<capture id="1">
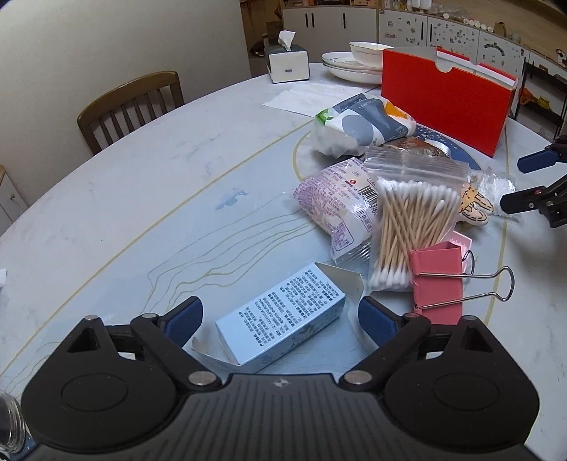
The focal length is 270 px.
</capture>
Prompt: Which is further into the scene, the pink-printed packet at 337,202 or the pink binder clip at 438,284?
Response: the pink-printed packet

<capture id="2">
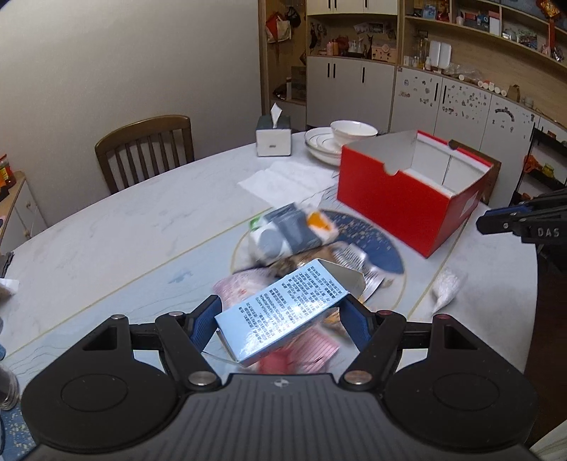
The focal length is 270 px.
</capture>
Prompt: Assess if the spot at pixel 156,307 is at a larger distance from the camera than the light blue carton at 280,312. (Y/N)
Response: Y

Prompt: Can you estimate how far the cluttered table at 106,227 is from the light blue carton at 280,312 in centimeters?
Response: Looks like 45.7 centimeters.

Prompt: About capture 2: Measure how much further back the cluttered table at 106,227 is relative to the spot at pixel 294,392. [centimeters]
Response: The cluttered table at 106,227 is 38.1 centimeters farther back.

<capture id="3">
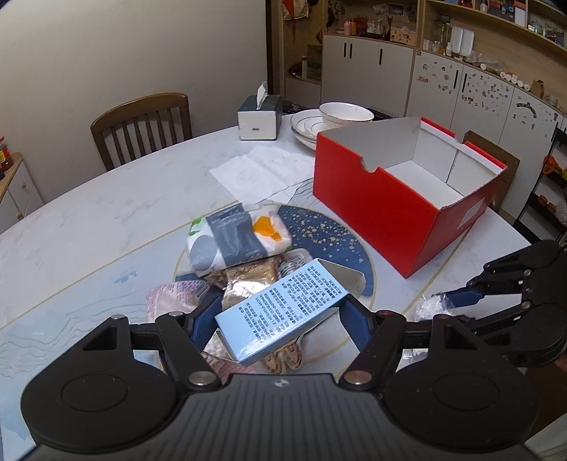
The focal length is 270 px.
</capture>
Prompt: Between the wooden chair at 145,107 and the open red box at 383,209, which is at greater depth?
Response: Looks like the wooden chair.

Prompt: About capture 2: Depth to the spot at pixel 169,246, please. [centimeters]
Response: Looks like 39.4 centimeters.

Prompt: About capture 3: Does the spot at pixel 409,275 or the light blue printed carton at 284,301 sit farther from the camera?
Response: The spot at pixel 409,275 is deeper.

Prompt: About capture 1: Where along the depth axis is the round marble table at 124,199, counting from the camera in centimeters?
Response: The round marble table at 124,199 sits about 28.5 centimeters away.

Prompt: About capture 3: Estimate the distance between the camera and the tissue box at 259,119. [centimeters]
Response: Depth: 54.3 centimeters.

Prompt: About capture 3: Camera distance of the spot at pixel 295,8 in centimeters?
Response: Close to 212.4 centimeters.

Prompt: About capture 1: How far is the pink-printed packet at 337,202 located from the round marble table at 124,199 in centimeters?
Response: They're about 25.5 centimeters apart.

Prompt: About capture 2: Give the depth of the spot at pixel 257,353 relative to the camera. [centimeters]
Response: Maybe 12.0 centimeters.

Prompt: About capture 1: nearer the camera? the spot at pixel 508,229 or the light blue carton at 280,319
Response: Closer: the light blue carton at 280,319

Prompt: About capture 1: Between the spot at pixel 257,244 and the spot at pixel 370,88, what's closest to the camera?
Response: The spot at pixel 257,244, it seems.

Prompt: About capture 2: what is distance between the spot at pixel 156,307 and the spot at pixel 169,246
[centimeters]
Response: About 11.7 centimeters, straight-line.

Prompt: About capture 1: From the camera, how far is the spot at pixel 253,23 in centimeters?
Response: Depth: 231.7 centimeters.

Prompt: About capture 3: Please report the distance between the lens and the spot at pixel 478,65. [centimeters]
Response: Around 119.4 centimeters.

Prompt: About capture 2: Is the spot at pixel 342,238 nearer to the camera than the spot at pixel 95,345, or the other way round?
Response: The spot at pixel 95,345 sits closer.

